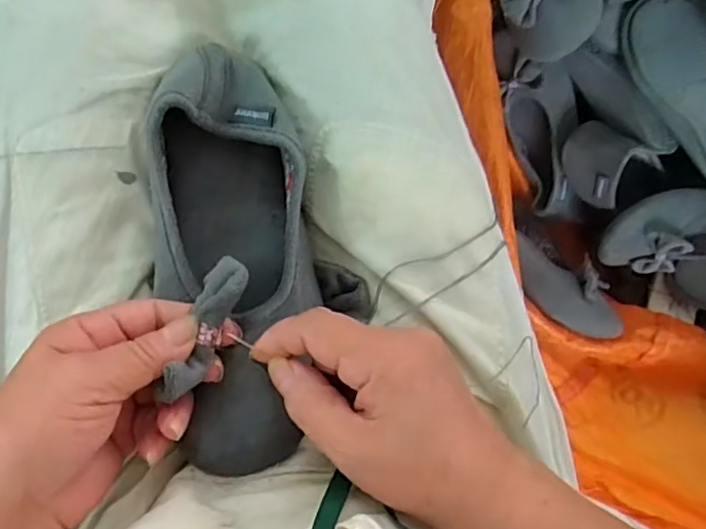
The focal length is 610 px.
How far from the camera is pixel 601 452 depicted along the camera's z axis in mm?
714

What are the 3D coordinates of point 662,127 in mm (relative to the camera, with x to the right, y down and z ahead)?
(351, -155, 692)

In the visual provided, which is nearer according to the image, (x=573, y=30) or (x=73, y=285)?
(x=73, y=285)

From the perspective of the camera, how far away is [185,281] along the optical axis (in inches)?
12.78

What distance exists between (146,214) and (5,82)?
0.346 ft

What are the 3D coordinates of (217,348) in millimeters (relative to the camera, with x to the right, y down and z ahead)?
(-68, 42, 304)

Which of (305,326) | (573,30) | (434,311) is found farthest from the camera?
(573,30)

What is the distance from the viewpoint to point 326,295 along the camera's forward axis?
1.179 feet

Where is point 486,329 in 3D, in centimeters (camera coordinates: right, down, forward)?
(7.9, 3.9, 36.1)

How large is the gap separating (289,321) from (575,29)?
20.33 inches

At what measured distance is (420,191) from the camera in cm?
35.4

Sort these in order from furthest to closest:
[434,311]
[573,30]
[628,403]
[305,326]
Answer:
[628,403] → [573,30] → [434,311] → [305,326]

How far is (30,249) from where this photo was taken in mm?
337

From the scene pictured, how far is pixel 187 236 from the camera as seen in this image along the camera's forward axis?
1.148ft

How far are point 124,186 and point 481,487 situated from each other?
0.25 m

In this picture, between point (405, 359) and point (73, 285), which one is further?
point (73, 285)

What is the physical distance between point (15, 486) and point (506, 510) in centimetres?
19.7

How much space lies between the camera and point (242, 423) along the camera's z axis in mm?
311

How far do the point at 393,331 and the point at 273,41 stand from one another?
0.21 meters

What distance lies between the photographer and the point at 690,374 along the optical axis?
727 mm

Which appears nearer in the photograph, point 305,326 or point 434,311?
point 305,326

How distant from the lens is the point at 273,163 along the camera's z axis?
1.180ft

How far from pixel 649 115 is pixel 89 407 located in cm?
66.6
